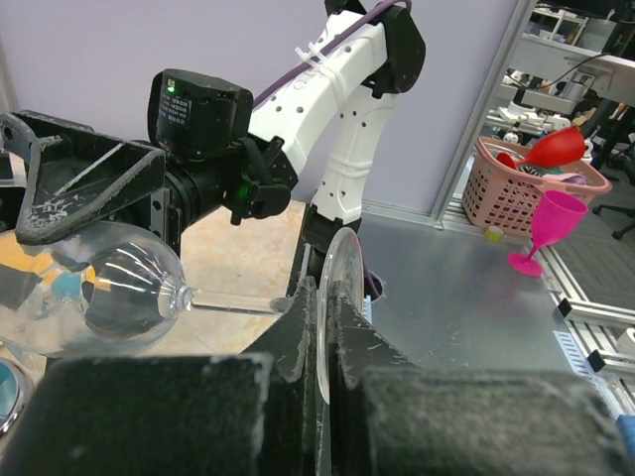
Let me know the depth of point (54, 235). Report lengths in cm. Along the camera's viewing axis, point (54, 235) is 15.7 cm out.
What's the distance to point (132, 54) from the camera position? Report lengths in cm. Measured from the camera, point (132, 54) is 79.6 cm away.
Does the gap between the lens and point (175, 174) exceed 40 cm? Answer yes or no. no
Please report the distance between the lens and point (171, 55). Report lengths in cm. From the lens, point (171, 55) is about 79.1 cm away.
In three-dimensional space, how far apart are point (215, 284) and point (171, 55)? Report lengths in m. A straight line from point (215, 284) to point (171, 55) would be 0.497 m long.
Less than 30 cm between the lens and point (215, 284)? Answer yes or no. no
